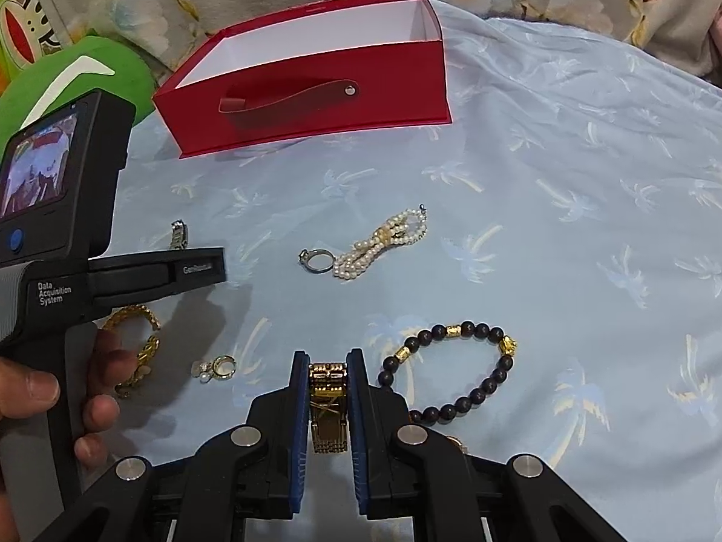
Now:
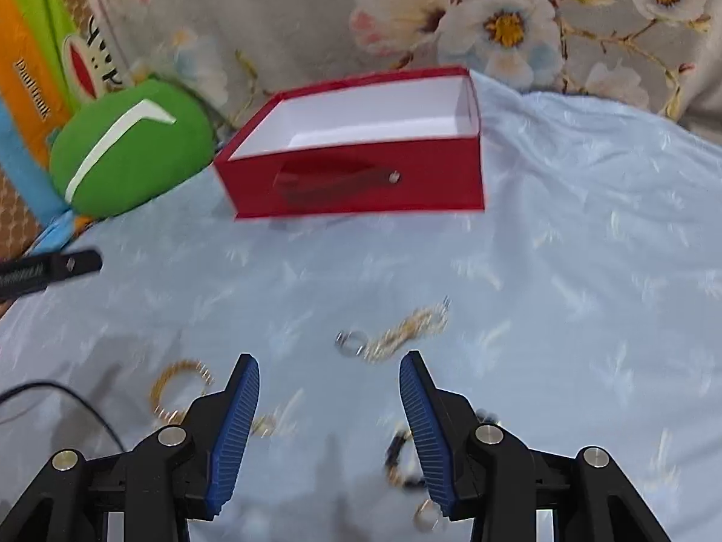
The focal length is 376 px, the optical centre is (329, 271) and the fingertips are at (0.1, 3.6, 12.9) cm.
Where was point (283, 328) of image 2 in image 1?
[238, 255]
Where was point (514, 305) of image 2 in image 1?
[500, 208]
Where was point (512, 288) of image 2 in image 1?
[494, 192]
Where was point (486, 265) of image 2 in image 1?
[462, 171]
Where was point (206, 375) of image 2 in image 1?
[153, 319]
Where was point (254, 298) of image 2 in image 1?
[205, 229]
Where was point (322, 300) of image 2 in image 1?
[281, 221]
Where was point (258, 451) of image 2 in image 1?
[219, 398]
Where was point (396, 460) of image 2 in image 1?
[391, 381]
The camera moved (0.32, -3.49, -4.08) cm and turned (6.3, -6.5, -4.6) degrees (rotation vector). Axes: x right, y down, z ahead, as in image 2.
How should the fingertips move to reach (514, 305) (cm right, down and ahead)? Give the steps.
In image 1: (500, 208)
Lens distortion: too large to triangulate
Estimated depth ≈ 27.8 cm
Right of the camera ≈ 15.1 cm
Down from the camera ≈ 2.8 cm
From the fingertips = (right, down, depth) - fingertips = (15.1, 2.8, 27.8) - (0.1, 3.6, 12.9) = (15.0, -0.8, 14.9) cm
Would the fingertips close on that exact spot? no
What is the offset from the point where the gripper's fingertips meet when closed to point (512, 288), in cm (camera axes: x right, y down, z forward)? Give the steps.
In image 1: (494, 192)
Lens distortion: too large to triangulate
Estimated depth ≈ 29.3 cm
Right of the camera ≈ 15.7 cm
Down from the camera ≈ 1.5 cm
From the fingertips = (right, down, depth) - fingertips = (15.7, 1.5, 29.3) - (0.1, 3.6, 12.9) = (15.6, -2.1, 16.4) cm
Would the fingertips close on that exact spot? no
